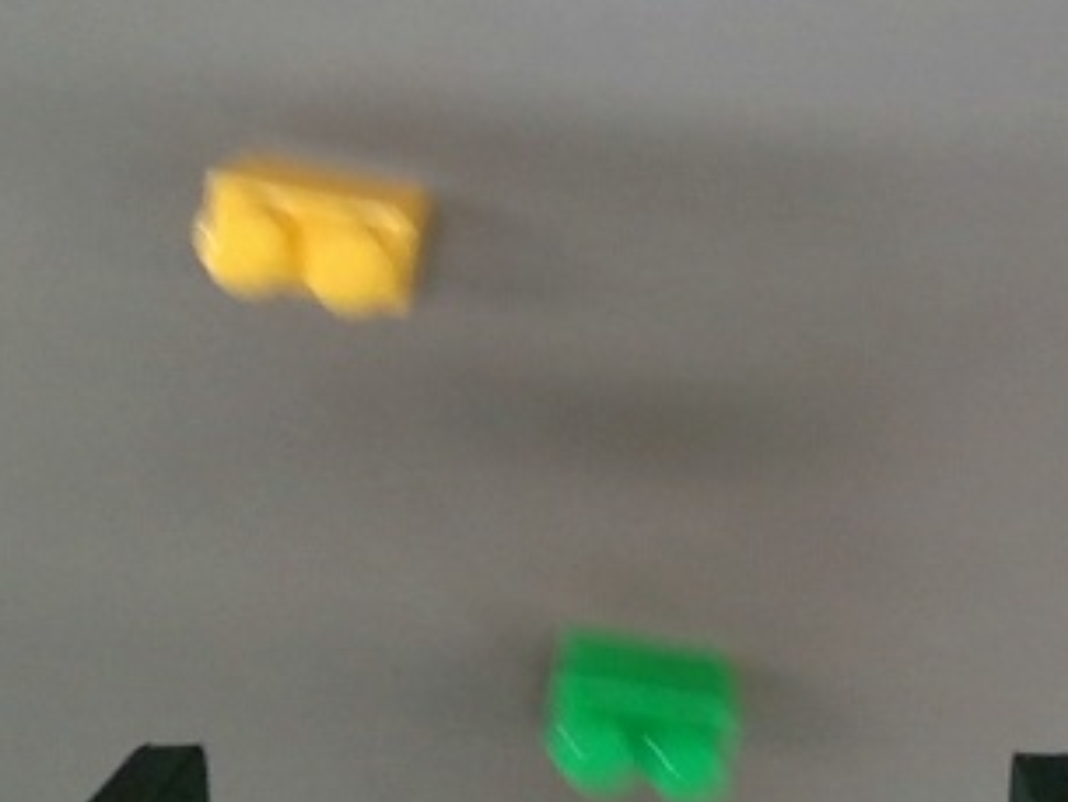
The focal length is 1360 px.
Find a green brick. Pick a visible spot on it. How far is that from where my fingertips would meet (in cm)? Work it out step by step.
Where the fingertips would meet: pixel (615, 783), depth: about 16.4 cm
Green brick: pixel (646, 709), depth: about 47.5 cm
Ahead = object depth - fingertip depth = 47.5 - 16.4 = 31.1 cm
Right of the fingertips: about -0.9 cm
Down from the fingertips: about 9.1 cm
Total distance = sqrt(ahead^2 + right^2 + down^2) = sqrt(31.1^2 + (-0.9)^2 + 9.1^2) = 32.4 cm
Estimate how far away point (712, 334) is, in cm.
47.9
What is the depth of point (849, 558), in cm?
50.6
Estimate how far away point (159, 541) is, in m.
0.49
